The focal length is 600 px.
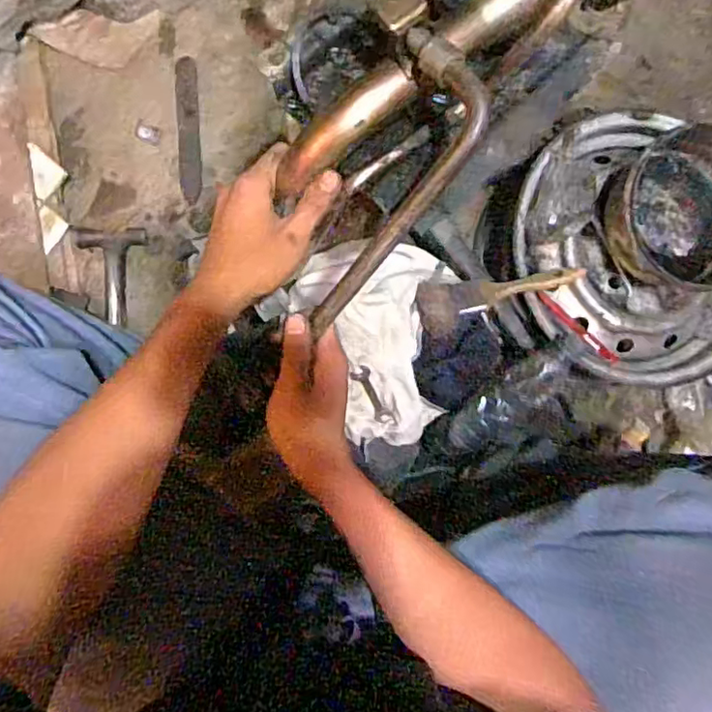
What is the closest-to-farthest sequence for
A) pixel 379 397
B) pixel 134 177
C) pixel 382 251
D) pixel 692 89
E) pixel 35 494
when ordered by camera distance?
pixel 35 494 < pixel 382 251 < pixel 379 397 < pixel 134 177 < pixel 692 89

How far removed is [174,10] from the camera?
33.73 inches

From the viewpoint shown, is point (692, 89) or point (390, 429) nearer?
point (390, 429)

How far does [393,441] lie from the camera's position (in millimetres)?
769

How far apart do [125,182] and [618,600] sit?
2.472 ft

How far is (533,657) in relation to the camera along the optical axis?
0.42 m

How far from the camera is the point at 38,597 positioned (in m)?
0.34

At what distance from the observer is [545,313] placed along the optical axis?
76.4 cm

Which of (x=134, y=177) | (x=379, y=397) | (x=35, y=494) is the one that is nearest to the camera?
(x=35, y=494)

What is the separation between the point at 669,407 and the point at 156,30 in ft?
3.01

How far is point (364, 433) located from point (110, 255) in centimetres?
40.3

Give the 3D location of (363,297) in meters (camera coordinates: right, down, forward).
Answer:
(0.008, -0.067, 0.690)

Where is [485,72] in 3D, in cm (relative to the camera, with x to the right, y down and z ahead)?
(9.3, -20.4, 43.4)

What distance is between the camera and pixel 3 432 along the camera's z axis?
15.71 inches

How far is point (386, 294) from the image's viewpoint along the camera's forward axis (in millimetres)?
712

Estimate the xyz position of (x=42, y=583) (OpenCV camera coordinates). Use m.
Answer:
(-0.178, 0.129, 0.342)

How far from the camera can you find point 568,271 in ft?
2.35

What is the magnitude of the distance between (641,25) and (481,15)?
32.55 inches

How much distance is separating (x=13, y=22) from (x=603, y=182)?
2.505ft

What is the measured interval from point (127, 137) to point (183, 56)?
14.8 centimetres

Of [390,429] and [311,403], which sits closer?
[311,403]

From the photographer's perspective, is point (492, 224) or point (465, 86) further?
point (492, 224)

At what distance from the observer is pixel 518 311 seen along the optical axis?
79.3 centimetres
